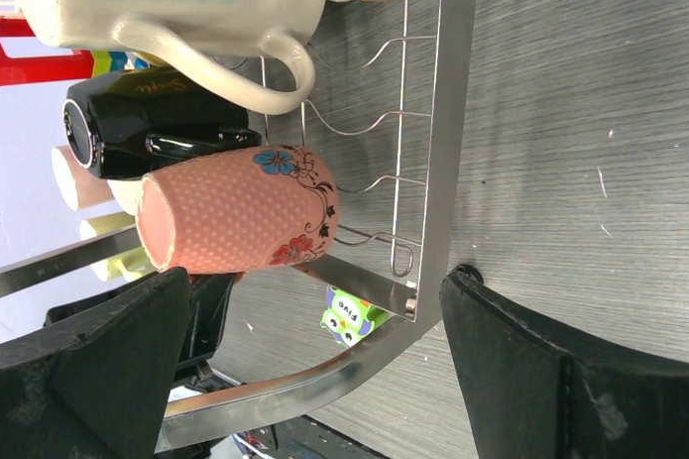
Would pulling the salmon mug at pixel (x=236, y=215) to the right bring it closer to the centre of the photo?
Yes

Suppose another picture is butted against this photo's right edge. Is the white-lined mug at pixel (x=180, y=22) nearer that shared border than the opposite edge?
No

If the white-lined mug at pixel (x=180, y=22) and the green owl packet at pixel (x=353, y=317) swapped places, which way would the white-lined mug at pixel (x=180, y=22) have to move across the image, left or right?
Right

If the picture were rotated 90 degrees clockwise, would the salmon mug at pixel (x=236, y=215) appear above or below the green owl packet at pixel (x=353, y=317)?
Above

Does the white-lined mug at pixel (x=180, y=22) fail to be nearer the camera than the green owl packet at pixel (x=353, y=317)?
No

